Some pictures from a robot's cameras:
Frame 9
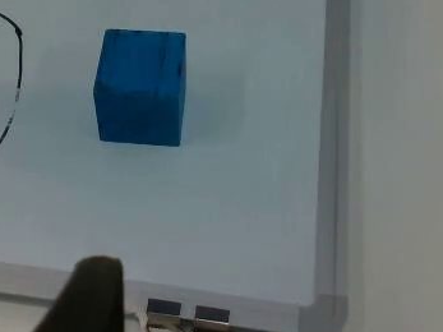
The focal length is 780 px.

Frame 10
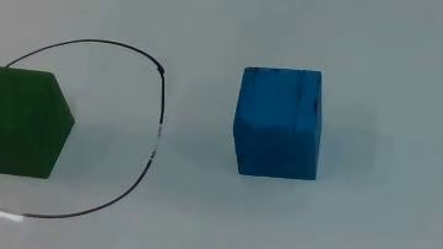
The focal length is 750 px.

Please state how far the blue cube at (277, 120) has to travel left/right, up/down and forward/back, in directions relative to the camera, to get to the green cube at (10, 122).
15.5 centimeters left, 0.1 centimeters down, 0.7 centimeters forward
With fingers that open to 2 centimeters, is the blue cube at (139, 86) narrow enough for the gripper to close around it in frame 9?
no
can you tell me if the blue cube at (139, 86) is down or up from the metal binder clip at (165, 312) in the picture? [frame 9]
up
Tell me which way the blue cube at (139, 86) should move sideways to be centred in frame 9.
right
